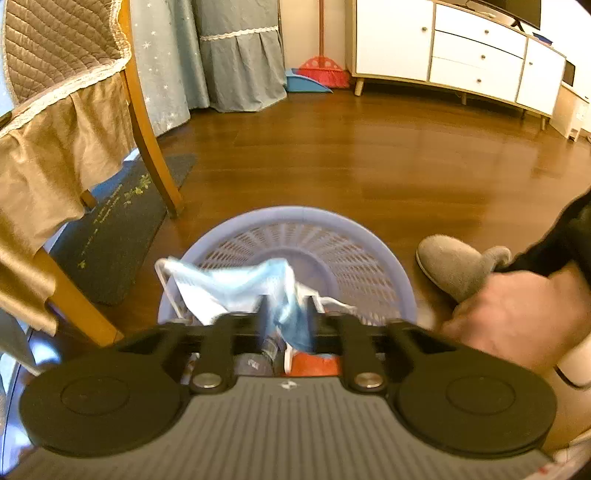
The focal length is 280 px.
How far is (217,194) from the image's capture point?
72.8cm

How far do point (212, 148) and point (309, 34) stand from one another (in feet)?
3.005

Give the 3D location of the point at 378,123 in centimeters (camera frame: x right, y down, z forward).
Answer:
(35.8, -47.6, 102.1)

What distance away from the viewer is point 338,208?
666 millimetres

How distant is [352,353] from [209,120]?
1.271 meters

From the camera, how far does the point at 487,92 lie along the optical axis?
41.98 inches

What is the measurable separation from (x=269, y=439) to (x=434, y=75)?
1.532 meters

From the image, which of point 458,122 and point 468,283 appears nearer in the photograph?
point 468,283

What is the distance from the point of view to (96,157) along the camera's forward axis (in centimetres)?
33.3

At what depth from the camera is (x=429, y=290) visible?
0.477 meters

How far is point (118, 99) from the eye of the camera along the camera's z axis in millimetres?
357

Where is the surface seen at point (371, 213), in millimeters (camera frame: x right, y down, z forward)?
(194, -64, 650)

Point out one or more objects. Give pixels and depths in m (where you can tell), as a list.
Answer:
- grey slipper (454,266): 0.425 m
- white cabinet (461,48): 0.926 m
- dark mat (122,221): 0.661 m
- lavender basket (369,251): 0.218 m
- blue face mask (229,284)
- wooden chair (147,122): 0.485 m

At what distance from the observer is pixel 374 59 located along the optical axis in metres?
1.081

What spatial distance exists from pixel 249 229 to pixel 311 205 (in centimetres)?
46.1

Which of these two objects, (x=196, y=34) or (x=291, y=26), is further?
(x=291, y=26)

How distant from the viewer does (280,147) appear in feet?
2.948

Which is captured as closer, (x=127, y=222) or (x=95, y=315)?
(x=95, y=315)
